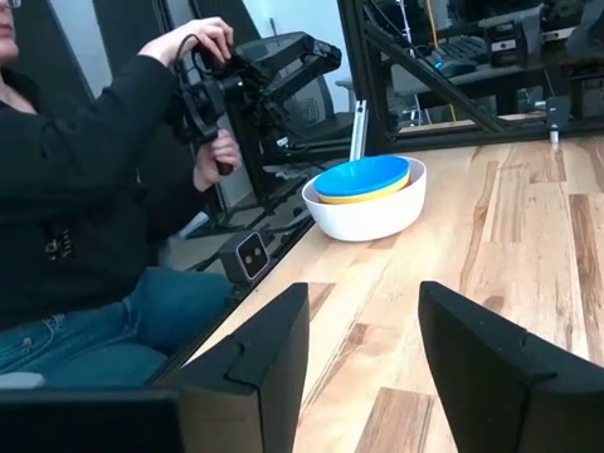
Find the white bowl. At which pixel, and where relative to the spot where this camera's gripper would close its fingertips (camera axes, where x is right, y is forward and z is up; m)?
(369, 206), offset (0.059, 0.357, 0.041)

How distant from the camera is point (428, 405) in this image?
0.27m

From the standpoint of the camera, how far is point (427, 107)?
3.409 feet

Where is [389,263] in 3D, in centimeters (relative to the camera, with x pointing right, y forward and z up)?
(9.5, 43.8, -4.0)

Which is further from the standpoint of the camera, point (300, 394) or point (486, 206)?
point (486, 206)

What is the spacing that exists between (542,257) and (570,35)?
0.24 meters

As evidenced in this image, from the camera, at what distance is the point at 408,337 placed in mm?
330

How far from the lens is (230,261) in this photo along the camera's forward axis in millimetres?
447

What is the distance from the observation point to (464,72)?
3.419 feet

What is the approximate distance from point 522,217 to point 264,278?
1.001 feet

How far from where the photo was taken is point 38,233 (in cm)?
65.1

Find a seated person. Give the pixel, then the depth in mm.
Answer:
(47, 189), 586 mm

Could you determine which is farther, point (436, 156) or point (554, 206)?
point (436, 156)

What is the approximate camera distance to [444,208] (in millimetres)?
520

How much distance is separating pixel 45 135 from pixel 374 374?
549 mm

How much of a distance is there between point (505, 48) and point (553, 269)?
0.31 m

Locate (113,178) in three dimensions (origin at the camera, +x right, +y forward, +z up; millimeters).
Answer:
(-277, 624, 72)

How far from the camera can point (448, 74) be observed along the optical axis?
1.05 meters

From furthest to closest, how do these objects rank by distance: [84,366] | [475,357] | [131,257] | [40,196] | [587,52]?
1. [131,257]
2. [84,366]
3. [40,196]
4. [587,52]
5. [475,357]
